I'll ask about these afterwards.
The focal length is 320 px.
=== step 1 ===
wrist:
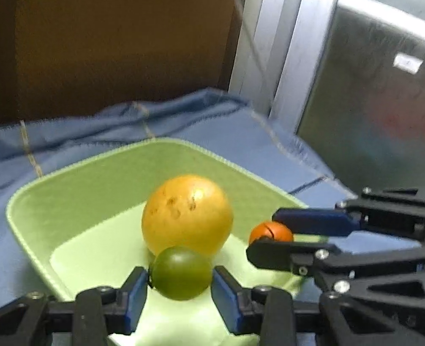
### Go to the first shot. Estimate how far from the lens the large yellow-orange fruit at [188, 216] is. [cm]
Somewhere near 20.1 centimetres.

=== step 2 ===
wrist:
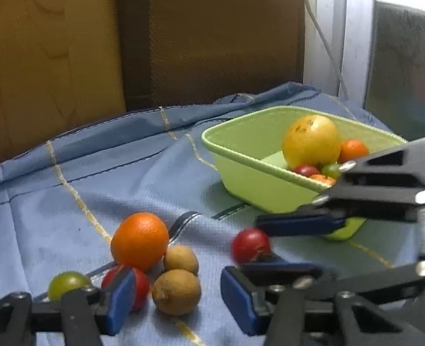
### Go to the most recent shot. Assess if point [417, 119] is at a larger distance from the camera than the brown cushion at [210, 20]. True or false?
true

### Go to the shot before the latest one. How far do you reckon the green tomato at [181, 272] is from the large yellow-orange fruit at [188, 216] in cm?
About 6.9 centimetres.

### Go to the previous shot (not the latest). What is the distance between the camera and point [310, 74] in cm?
48.8 centimetres.

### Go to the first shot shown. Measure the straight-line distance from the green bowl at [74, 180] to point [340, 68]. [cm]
Best guess: 42.4 centimetres.

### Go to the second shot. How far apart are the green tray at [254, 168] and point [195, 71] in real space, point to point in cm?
27.2 centimetres or so.

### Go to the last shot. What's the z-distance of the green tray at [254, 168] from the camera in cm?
Depth: 24.1 centimetres.

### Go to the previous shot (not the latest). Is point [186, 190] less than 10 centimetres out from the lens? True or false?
false

